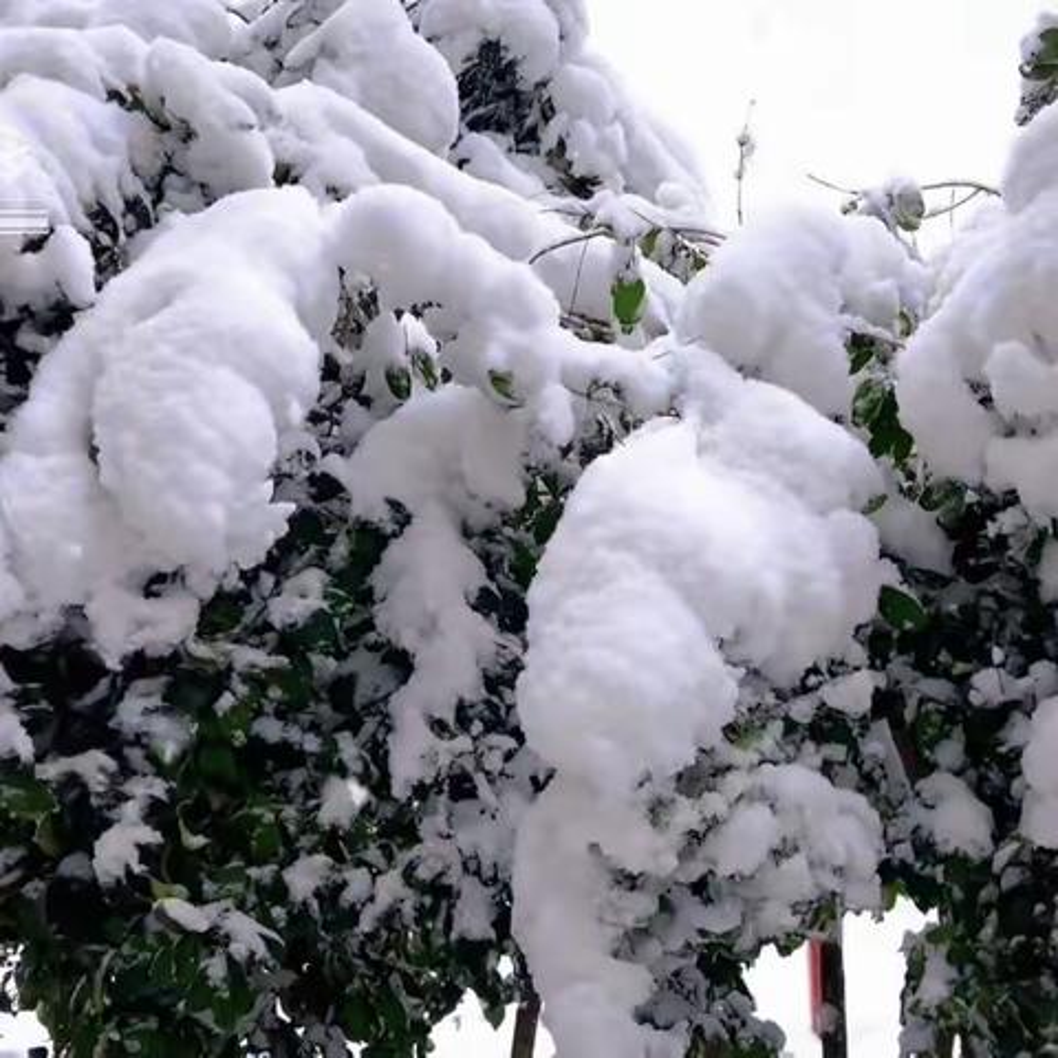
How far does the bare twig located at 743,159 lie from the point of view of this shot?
4.13 meters from the camera.
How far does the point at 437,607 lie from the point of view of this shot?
2.88 meters from the camera.
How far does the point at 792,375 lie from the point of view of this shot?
2.93 meters from the camera.
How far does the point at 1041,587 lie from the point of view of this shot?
2.85 meters from the camera.
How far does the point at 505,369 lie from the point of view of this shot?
2.80 meters from the camera.
